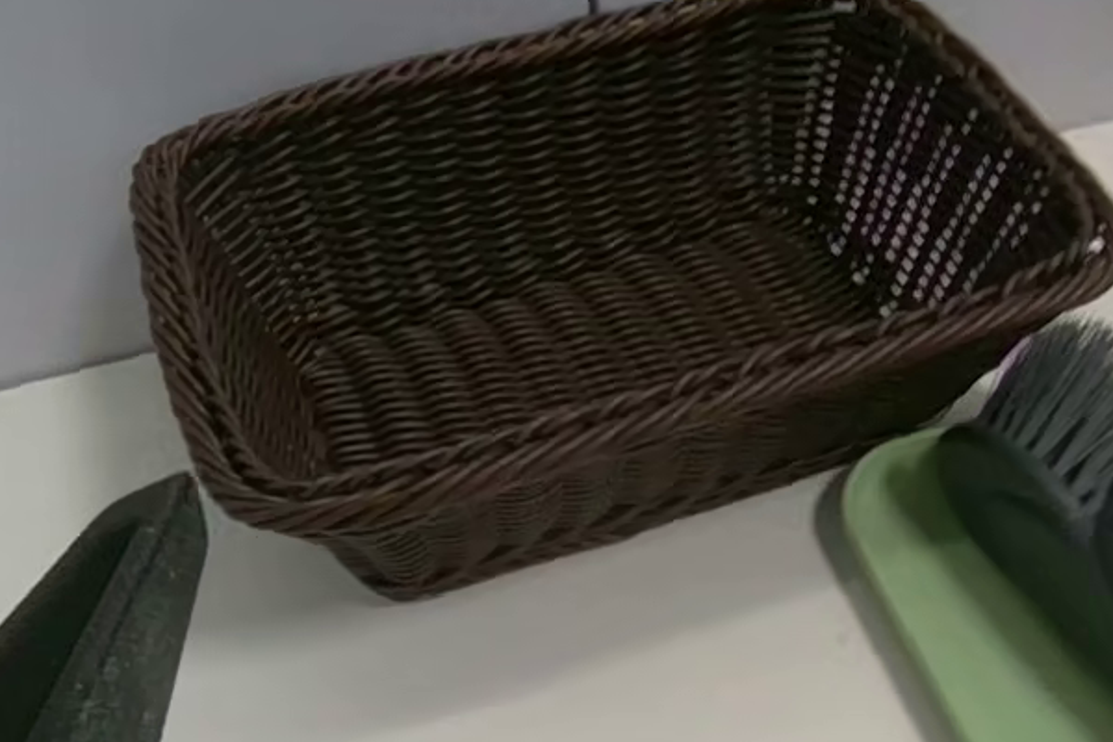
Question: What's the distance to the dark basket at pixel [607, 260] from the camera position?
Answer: Around 515 millimetres.

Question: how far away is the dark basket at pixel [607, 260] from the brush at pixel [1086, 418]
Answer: 213 millimetres or so.

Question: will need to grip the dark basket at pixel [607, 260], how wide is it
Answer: Best guess: 194 millimetres.

